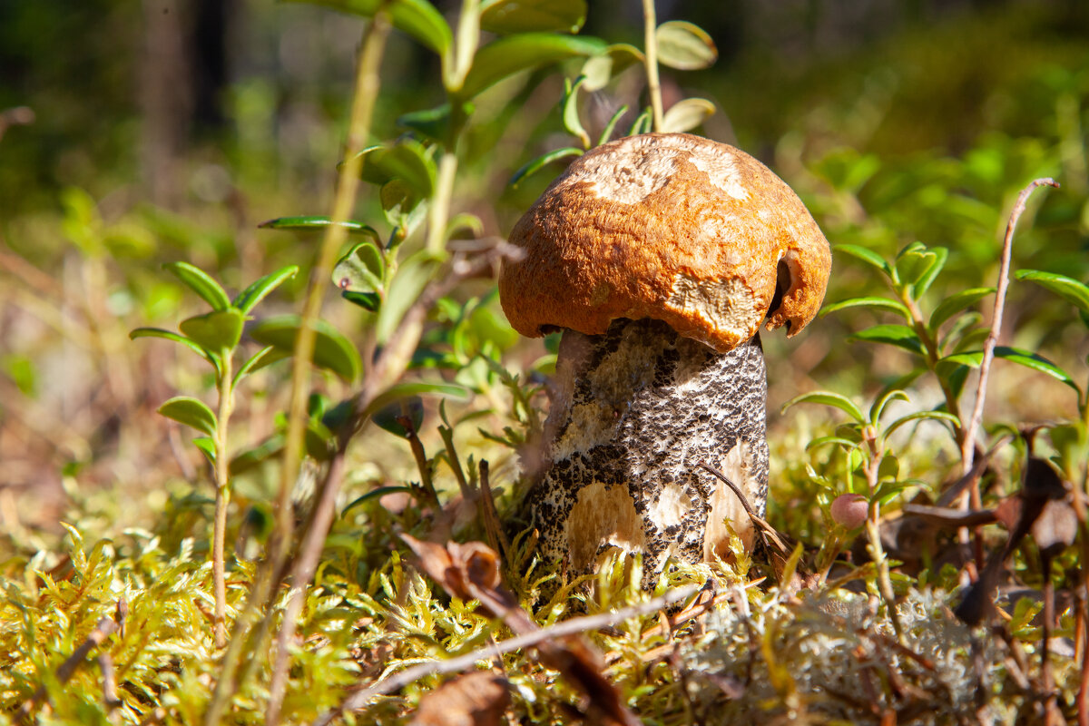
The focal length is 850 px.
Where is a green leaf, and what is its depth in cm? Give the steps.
Position in the image: (523, 56)
Opposite edges: (465, 76), (601, 40)
Apparent size = √((601 − 465)² + (76 − 40)²) = 141 px
Real size ≈ 2.4 cm
Depth = focal length × real size ÷ apparent size = 850 × 2.4 ÷ 141 = 14.5 cm
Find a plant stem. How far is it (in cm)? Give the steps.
Position in the image: (995, 325)
Opposite edges: (974, 498), (1033, 181)
Apparent size = √((1033 − 974)² + (498 − 181)²) = 322 px
Real size ≈ 6.4 cm
Depth = focal length × real size ÷ apparent size = 850 × 6.4 ÷ 322 = 16.9 cm
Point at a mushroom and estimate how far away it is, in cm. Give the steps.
Position in the image: (659, 343)
Opposite edges: (646, 584), (685, 134)
Apparent size = √((685 − 646)² + (584 − 134)²) = 452 px
Real size ≈ 9.4 cm
Depth = focal length × real size ÷ apparent size = 850 × 9.4 ÷ 452 = 17.7 cm
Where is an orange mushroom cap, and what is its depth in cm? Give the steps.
Position in the image: (665, 245)
Opposite edges: (512, 241), (826, 241)
Apparent size = 826 − 512 = 314 px
Real size ≈ 6.1 cm
Depth = focal length × real size ÷ apparent size = 850 × 6.1 ÷ 314 = 16.5 cm
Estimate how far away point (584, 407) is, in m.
0.185
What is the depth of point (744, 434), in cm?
18.7
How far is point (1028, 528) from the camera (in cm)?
14.1
